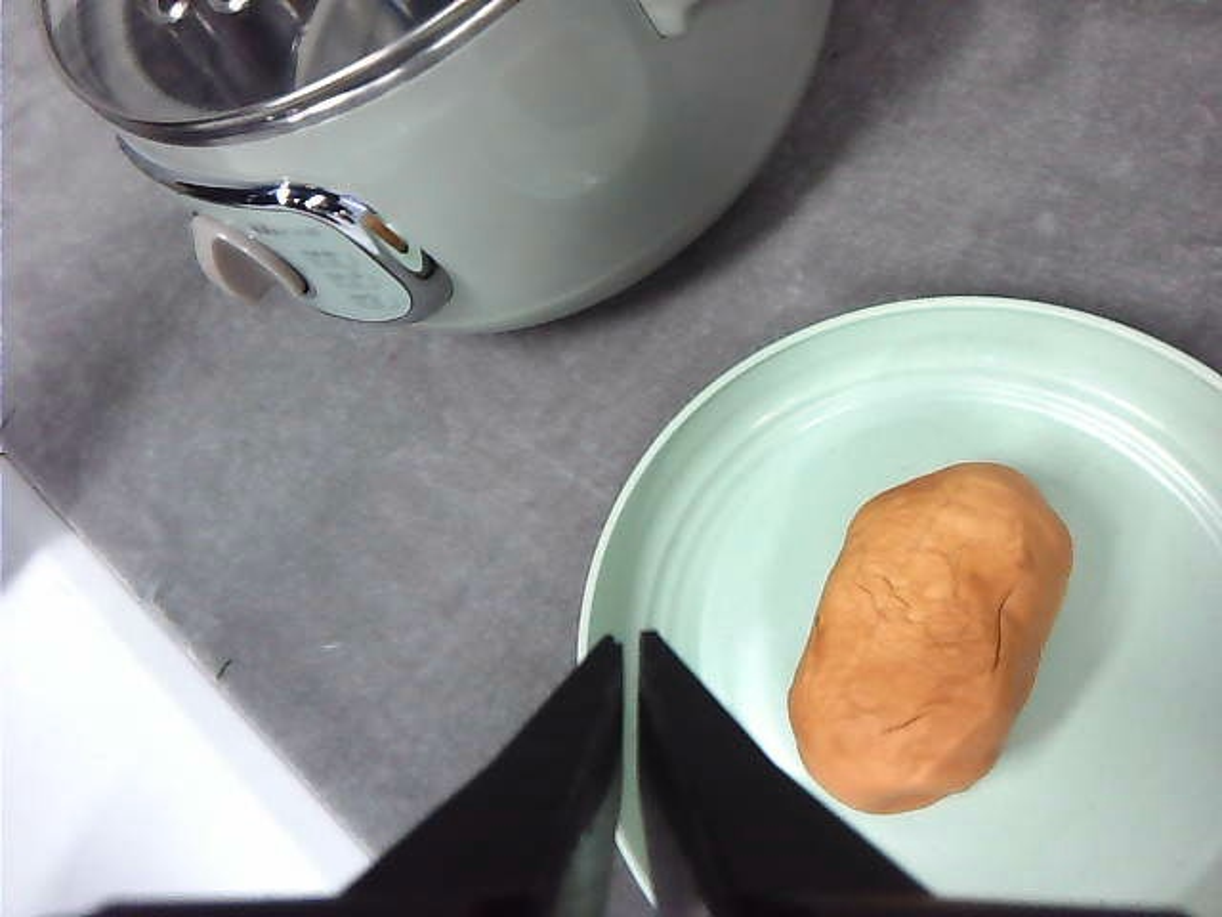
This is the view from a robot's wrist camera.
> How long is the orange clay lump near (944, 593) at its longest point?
8.7 cm
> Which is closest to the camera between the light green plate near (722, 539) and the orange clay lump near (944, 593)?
the orange clay lump
